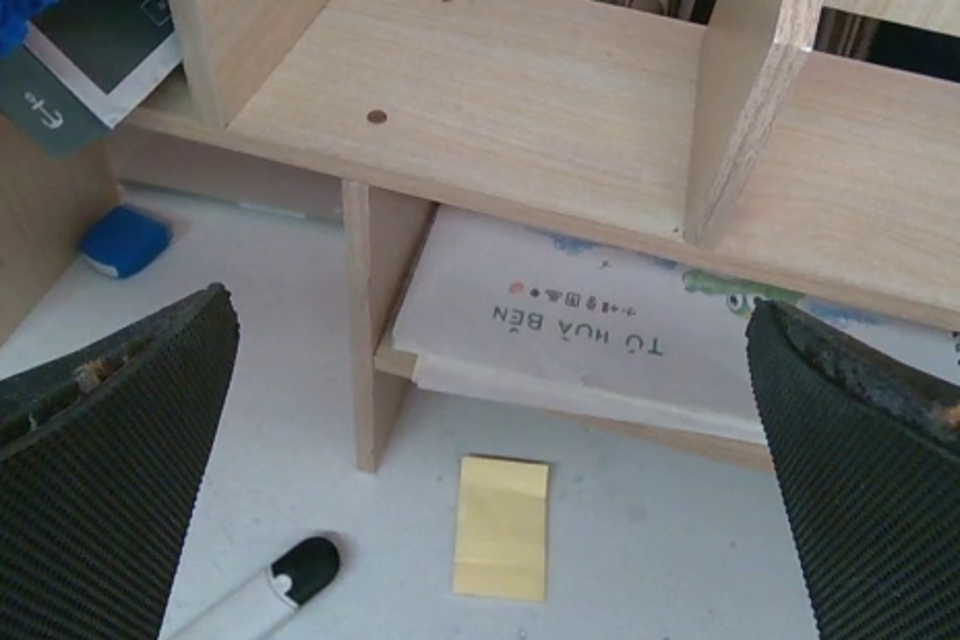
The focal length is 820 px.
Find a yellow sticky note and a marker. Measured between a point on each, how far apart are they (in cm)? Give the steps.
Yellow sticky note: at (505, 496), depth ≈ 47.6 cm
Marker: at (265, 601), depth ≈ 41.4 cm
Difference across the image ≈ 12.7 cm
Depth difference = 47.6 - 41.4 = 6.2 cm
Distance = sqrt(difference across the image^2 + depth difference^2) = sqrt(12.7^2 + 6.2^2) = 14.1 cm
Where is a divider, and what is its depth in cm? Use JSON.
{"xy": [758, 40], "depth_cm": 25.1}
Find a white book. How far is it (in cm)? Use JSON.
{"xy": [518, 315], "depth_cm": 40.3}
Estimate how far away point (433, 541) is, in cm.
45.9
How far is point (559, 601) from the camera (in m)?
0.444
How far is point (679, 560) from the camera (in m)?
0.467
